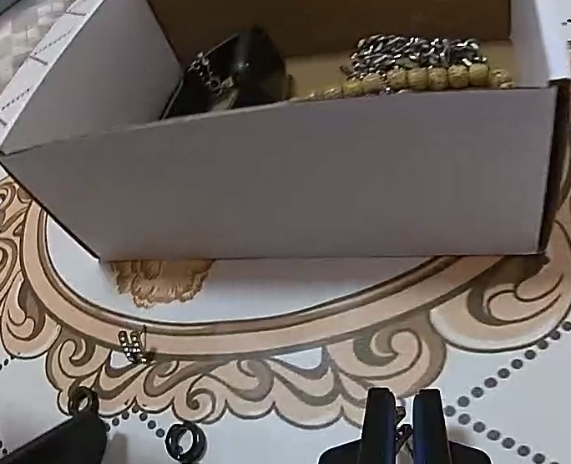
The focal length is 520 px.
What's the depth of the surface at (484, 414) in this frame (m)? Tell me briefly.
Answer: It's about 0.126 meters away.
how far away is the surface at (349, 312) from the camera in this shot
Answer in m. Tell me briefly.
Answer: It's 0.158 meters away.
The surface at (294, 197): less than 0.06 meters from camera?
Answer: No.
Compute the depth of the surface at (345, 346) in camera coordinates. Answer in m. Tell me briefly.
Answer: That's 0.152 meters.
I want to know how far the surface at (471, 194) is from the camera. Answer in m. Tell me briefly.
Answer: Depth: 0.129 meters.
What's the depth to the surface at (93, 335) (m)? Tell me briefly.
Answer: 0.189 meters.
